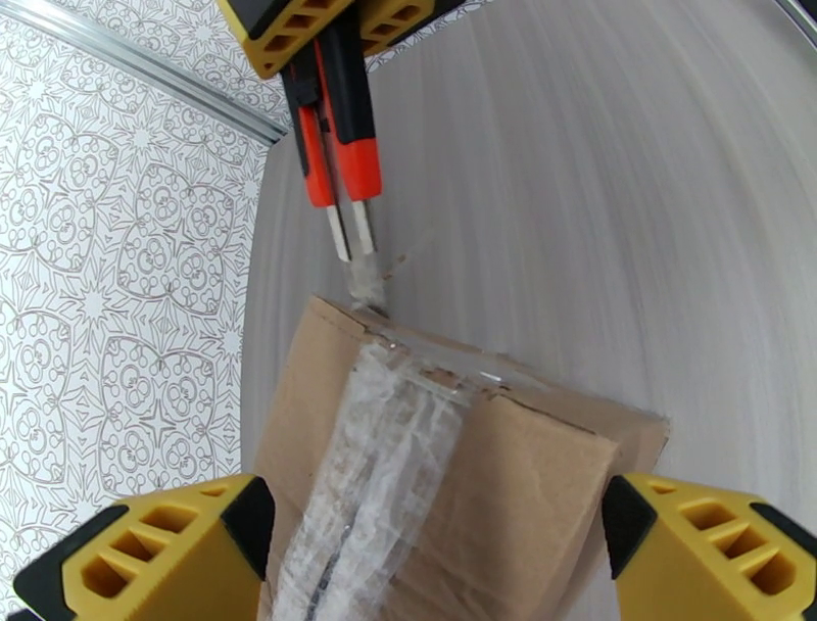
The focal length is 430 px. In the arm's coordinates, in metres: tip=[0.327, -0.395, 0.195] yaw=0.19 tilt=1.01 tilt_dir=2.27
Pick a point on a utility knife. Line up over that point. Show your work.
Utility knife: pixel (346, 144)
Going straight down, the gripper lands at: (616, 461)
Error right in the picture ≈ -0.024 m
Error up in the picture ≈ 0.103 m
Picture right, in the arm's axes = (cos(yaw), sin(yaw)) = (cos(0.19), sin(0.19)) = (0.982, 0.189)
Picture up, in the arm's axes = (-sin(yaw), cos(yaw)) = (-0.189, 0.982)
Move = error right * picture right + error up * picture up = -0.024 * (0.982, 0.189) + 0.103 * (-0.189, 0.982) = (-0.043, 0.097) m
New position = tip + move = (0.327, -0.395) + (-0.043, 0.097) = (0.284, -0.298) m
Distance to move = sqrt((-0.043)^2 + 0.097^2) = 0.106 m
Lined up already (within 0.02 m)? 0.106 >= 0.02, so no
